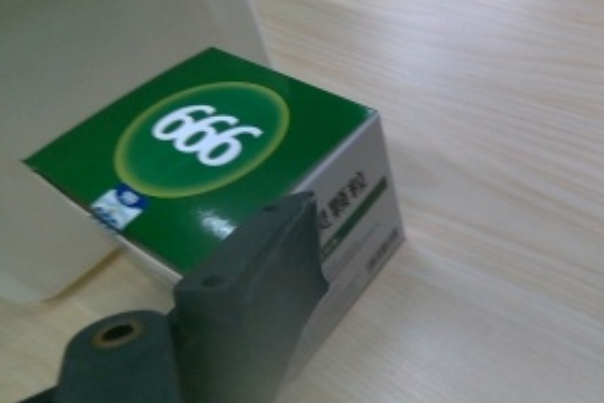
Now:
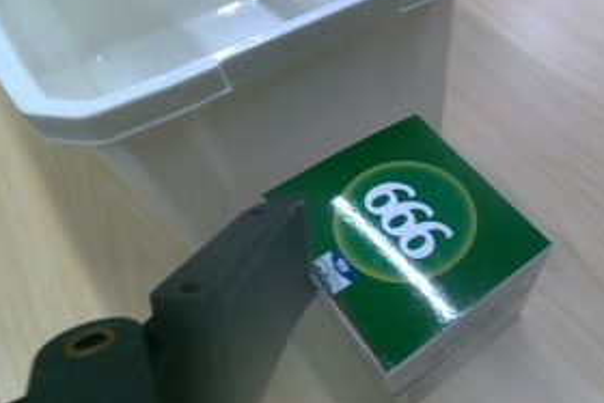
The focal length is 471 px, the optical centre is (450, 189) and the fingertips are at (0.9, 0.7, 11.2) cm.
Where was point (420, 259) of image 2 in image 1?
[224, 164]
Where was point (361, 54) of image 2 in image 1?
out of view
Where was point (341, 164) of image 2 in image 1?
[124, 108]
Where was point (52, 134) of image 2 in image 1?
out of view
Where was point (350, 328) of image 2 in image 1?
[142, 254]
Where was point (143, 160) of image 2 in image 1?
out of view
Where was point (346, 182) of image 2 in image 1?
[129, 121]
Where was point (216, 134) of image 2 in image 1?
out of view
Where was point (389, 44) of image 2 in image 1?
out of view
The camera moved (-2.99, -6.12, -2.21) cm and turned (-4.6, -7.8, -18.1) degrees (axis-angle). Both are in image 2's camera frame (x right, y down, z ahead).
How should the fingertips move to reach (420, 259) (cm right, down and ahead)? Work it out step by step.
Same point in image 1: (224, 164)
Lens distortion: small
With the camera's turn undone = (224, 164) rotated by (4.6, 7.8, 18.1) degrees = (319, 72)
Parallax in y = 72 - 259 = -187 px
Pixels from centre = 72 - 189 = -117 px
Depth = (focal length * move down - pixels from centre * move ahead) / parallax = (471 * (-6.12) - (-117) * (-2.21)) / (-187) = (-2882.52 - 258.57) / (-187) = -3141.09 / (-187) = 16.8 cm
Right of the camera = (x - centre x) * depth / focal length = (420 - 450) * 16.8 / 471 = -1.1 cm
Down from the camera = (y - centre y) * depth / focal length = (259 - 189) * 16.8 / 471 = 2.5 cm
From the fingertips = (right, down, depth) - fingertips = (-1.1, 2.5, 16.8) - (0.9, 0.7, 11.2) = (-2.0, 1.8, 5.6) cm
Between the fingers? no
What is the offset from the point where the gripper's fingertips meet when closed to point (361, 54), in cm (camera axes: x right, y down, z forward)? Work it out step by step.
Same point in image 1: out of view, so can't triangulate
Estimated depth: about 19.3 cm
Right of the camera = (x - centre x) * depth / focal length = (361 - 450) * 19.3 / 471 = -3.6 cm
Down from the camera = (y - centre y) * depth / focal length = (54 - 189) * 19.3 / 471 = -5.5 cm
From the fingertips = (right, down, depth) - fingertips = (-3.6, -5.5, 19.3) - (0.9, 0.7, 11.2) = (-4.5, -6.2, 8.1) cm
Between the fingers? no
